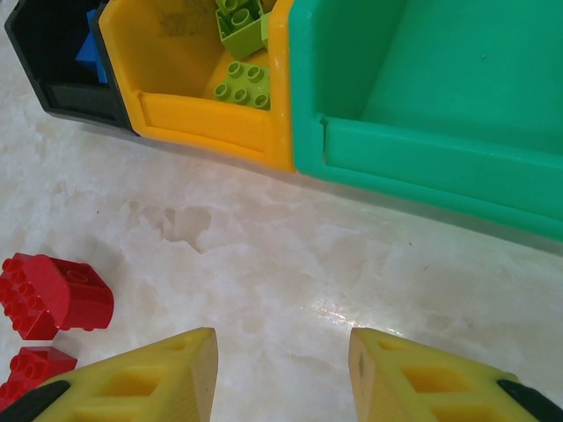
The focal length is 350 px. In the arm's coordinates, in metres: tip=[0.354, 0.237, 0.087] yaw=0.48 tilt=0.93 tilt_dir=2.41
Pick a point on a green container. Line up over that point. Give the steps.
Green container: pixel (427, 100)
Going straight down, the gripper lands at: (352, 350)
Offset right in the image ≈ 0.051 m
Offset up in the image ≈ 0.118 m
Image right, in the arm's axes = (cos(yaw), sin(yaw)) = (cos(0.48), sin(0.48)) = (0.887, 0.462)
Image up, in the arm's axes = (-sin(yaw), cos(yaw)) = (-0.462, 0.887)
Move = offset right · image right + offset up · image up = 0.051 · (0.887, 0.462) + 0.118 · (-0.462, 0.887) = (-0.009, 0.128) m
New position = tip + move = (0.354, 0.237) + (-0.009, 0.128) = (0.345, 0.365) m
Length of the move = √((-0.009)² + 0.128²) = 0.128 m
Lined up before moving (within 0.02 m)? 0.128 ≥ 0.02, so no
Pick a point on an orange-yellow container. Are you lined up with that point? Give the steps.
Orange-yellow container: pixel (169, 56)
Going straight down, the gripper lands at: (352, 350)
Offset right in the image ≈ -0.090 m
Offset up in the image ≈ 0.172 m
Image right, in the arm's axes = (cos(yaw), sin(yaw)) = (cos(0.48), sin(0.48)) = (0.887, 0.462)
Image up, in the arm's axes = (-sin(yaw), cos(yaw)) = (-0.462, 0.887)
Move = offset right · image right + offset up · image up = -0.090 · (0.887, 0.462) + 0.172 · (-0.462, 0.887) = (-0.159, 0.111) m
New position = tip + move = (0.354, 0.237) + (-0.159, 0.111) = (0.195, 0.348) m
Length of the move = √((-0.159)² + 0.111²) = 0.194 m
Lined up (within 0.02 m)? 0.194 ≥ 0.02, so no
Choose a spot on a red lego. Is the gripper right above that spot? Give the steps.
Red lego: pixel (33, 365)
Going straight down, the gripper lands at: (352, 350)
Offset right in the image ≈ -0.192 m
Offset up in the image ≈ -0.007 m
Image right, in the arm's axes = (cos(yaw), sin(yaw)) = (cos(0.48), sin(0.48)) = (0.887, 0.462)
Image up, in the arm's axes = (-sin(yaw), cos(yaw)) = (-0.462, 0.887)
Move = offset right · image right + offset up · image up = -0.192 · (0.887, 0.462) + (-0.007) · (-0.462, 0.887) = (-0.167, -0.095) m
New position = tip + move = (0.354, 0.237) + (-0.167, -0.095) = (0.187, 0.142) m
Length of the move = √((-0.167)² + (-0.095)²) = 0.192 m
Lined up (within 0.02 m)? 0.192 ≥ 0.02, so no
